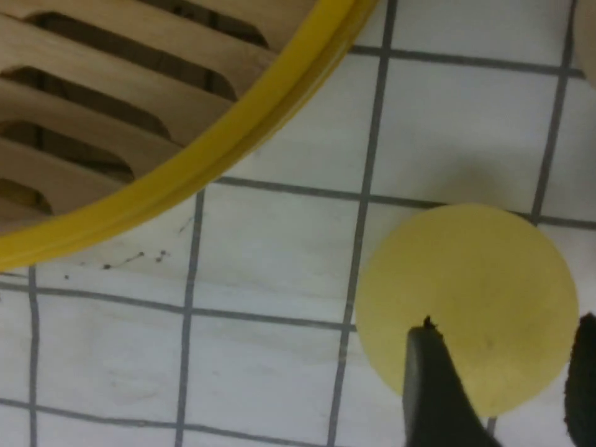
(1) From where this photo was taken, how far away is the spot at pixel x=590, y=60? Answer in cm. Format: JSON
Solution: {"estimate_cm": 14.0}
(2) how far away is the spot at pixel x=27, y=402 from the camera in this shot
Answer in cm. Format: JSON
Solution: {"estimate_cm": 17.8}
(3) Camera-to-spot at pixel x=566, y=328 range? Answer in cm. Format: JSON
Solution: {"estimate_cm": 13.6}
